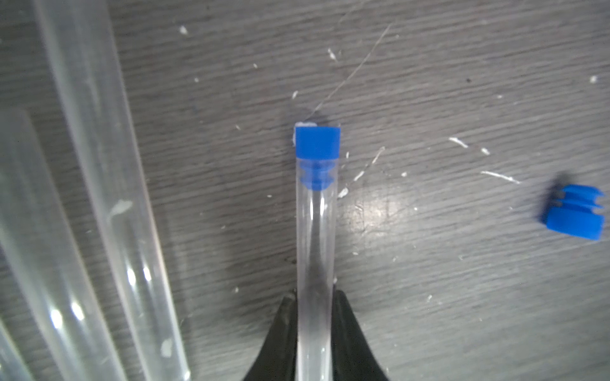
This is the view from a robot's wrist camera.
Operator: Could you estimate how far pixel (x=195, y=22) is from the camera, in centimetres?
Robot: Somewhere near 7.0 centimetres.
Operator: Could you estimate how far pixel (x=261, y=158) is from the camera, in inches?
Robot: 3.2 inches or so.
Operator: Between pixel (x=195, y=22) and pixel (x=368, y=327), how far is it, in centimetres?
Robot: I'd say 13.9 centimetres.
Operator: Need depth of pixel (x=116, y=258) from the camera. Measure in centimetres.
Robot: I'd estimate 8.4 centimetres.
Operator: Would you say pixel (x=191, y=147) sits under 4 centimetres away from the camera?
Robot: no
